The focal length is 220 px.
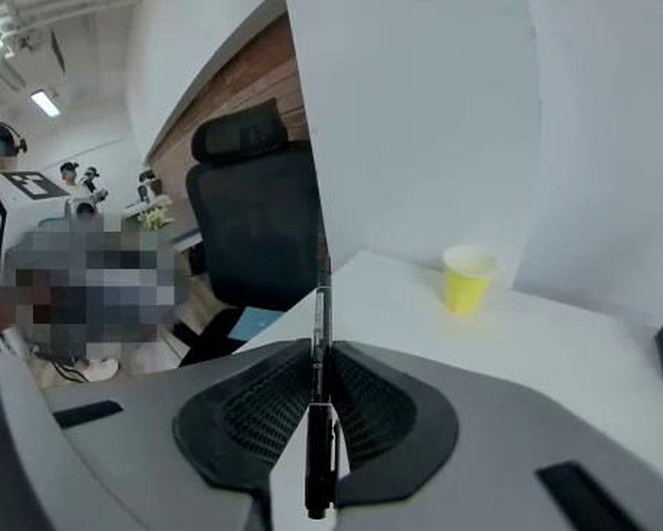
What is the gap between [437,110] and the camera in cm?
23.7

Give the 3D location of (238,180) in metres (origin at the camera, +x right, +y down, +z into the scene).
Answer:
(-0.302, -0.268, 0.621)

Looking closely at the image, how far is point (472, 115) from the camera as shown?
8.39 inches

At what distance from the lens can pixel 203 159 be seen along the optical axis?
1.981 ft

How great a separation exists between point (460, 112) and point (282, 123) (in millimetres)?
481

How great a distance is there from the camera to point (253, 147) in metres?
0.576

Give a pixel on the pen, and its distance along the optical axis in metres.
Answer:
(318, 359), 0.115 metres

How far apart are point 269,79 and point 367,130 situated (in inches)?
23.59

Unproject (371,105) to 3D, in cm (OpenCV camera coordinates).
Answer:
(6.9, -25.8, 29.2)

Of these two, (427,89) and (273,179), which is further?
(273,179)

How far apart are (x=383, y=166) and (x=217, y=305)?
164.8cm

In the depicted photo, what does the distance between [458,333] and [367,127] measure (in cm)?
34.6

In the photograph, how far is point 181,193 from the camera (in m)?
2.109

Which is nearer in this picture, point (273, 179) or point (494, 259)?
point (494, 259)

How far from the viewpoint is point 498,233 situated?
0.272 metres

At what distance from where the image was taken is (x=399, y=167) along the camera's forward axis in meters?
0.325

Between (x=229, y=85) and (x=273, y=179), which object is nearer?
(x=273, y=179)

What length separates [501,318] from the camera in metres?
0.263
